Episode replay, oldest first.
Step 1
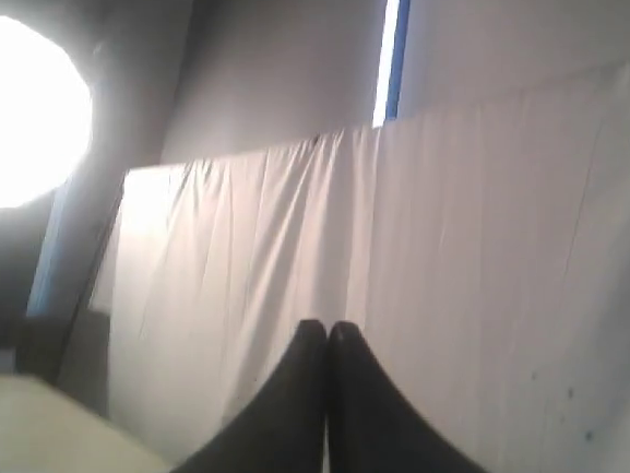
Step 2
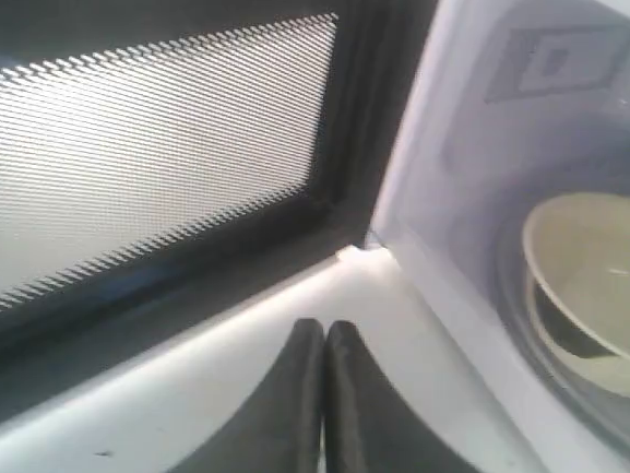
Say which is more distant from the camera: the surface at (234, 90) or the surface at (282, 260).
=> The surface at (282, 260).
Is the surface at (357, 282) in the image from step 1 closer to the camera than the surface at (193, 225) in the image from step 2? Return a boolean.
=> False
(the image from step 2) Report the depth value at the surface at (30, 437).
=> Approximately 0.27 meters.
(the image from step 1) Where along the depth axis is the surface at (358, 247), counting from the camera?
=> Approximately 1.13 meters.
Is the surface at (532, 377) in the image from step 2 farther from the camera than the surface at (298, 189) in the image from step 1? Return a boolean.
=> False
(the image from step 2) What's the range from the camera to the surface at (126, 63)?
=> Approximately 0.23 meters.
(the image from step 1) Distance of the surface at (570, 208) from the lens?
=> Approximately 0.81 meters.
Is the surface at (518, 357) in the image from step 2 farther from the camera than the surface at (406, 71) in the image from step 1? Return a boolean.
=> False
